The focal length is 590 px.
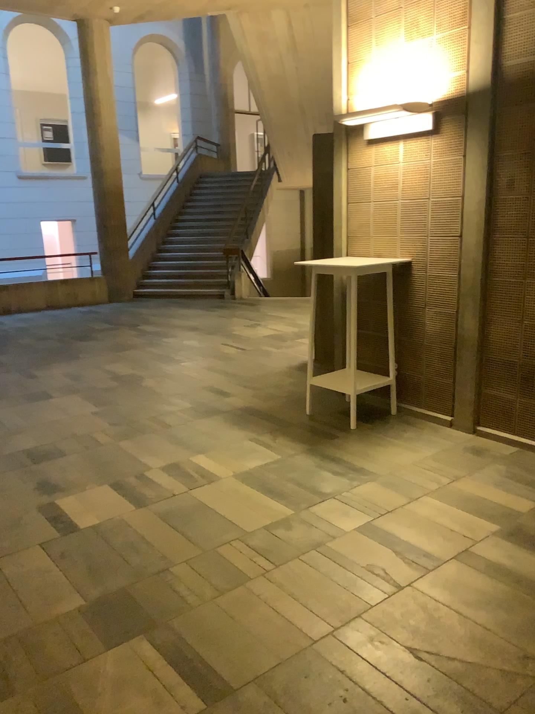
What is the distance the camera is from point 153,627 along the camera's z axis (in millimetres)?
2229

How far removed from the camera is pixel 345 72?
4598mm

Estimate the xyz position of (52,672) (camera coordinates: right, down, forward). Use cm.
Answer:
(-73, 110, 202)

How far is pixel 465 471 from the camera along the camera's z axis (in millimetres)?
3465

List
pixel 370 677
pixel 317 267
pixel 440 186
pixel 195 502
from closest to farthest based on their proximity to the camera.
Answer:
pixel 370 677 < pixel 195 502 < pixel 440 186 < pixel 317 267

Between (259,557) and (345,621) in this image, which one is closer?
(345,621)

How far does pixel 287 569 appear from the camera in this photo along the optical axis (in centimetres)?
258

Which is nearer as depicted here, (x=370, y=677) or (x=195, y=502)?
(x=370, y=677)

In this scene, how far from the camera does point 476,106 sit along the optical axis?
3.68 m

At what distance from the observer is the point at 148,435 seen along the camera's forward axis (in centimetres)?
421

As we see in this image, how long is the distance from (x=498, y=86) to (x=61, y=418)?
3.79 metres

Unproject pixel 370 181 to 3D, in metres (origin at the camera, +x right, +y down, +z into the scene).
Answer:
(0.78, -1.26, 4.45)

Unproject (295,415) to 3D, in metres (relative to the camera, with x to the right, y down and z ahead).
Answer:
(0.22, 0.51, 4.53)

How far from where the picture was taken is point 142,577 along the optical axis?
8.32ft

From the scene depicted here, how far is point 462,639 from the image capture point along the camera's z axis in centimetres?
213

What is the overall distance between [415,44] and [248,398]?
2872 millimetres

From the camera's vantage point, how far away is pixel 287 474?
11.6 ft

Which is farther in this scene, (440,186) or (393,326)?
(393,326)

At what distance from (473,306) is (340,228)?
1380 millimetres

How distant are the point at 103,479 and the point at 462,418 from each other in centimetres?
242

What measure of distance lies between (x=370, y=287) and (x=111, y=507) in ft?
8.10

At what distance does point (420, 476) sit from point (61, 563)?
6.50ft

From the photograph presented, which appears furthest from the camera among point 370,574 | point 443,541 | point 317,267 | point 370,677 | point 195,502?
point 317,267
